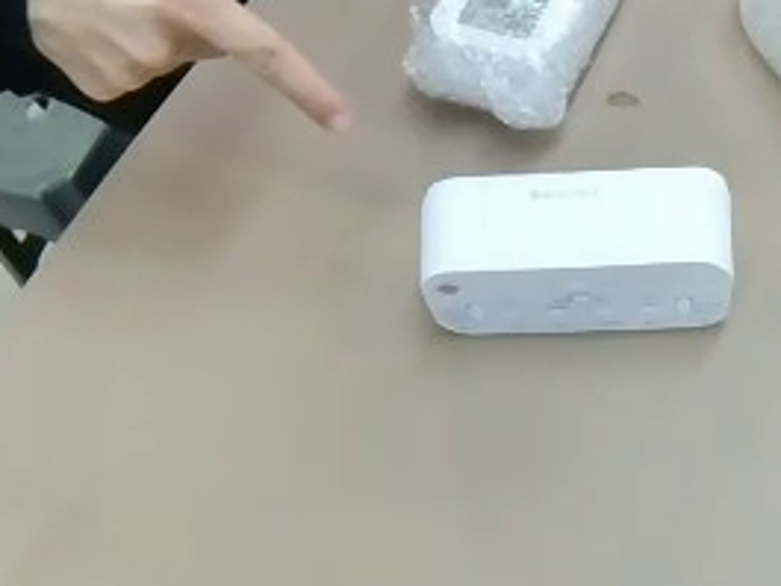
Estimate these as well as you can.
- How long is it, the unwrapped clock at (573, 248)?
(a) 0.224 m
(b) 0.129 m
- (b) 0.129 m
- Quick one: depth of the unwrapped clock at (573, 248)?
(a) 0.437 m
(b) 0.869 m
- (a) 0.437 m
